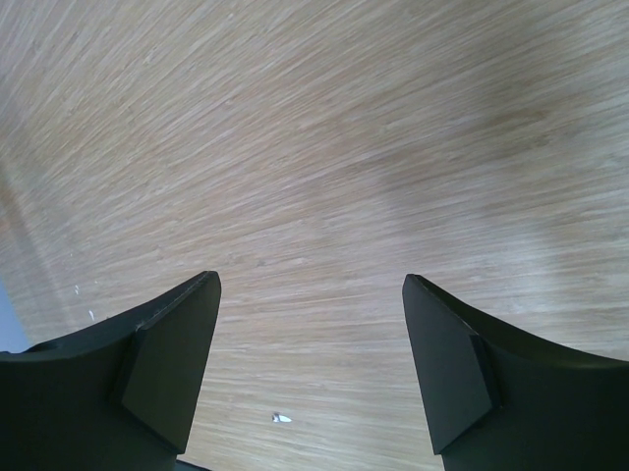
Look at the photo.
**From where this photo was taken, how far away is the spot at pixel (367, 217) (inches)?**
Its depth is about 9.8 inches.

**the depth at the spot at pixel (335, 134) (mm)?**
It's 243 millimeters away.

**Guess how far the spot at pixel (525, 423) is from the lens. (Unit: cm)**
6.4 centimeters from the camera.

